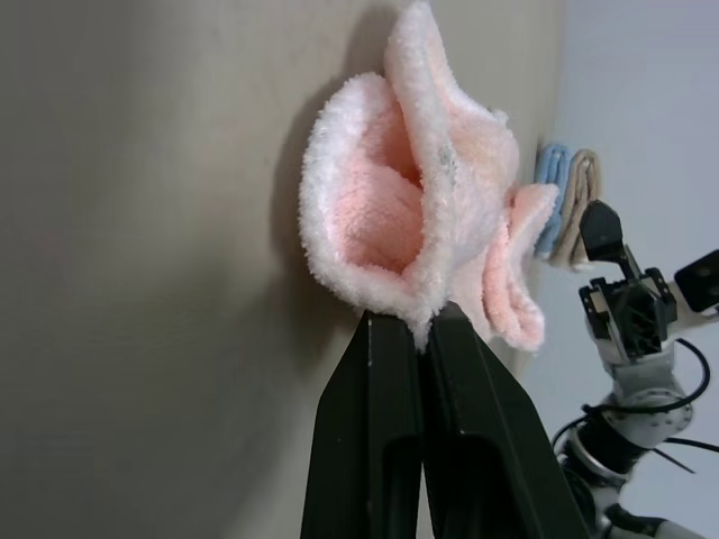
Looking through the camera, the spot at (672, 416) is about 38.4 cm away.
Looking through the camera, the spot at (117, 394) is about 6.5 cm away.
Looking through the camera, the spot at (137, 339) is about 6.7 cm away.
Looking through the camera, the spot at (318, 87) is about 9.1 cm away.
Looking through the camera, the spot at (353, 355) is about 7.1 cm away.
Looking through the camera, the spot at (501, 414) is about 6.3 cm away.
In this image, the depth of the spot at (169, 93) is roughly 6.7 cm.
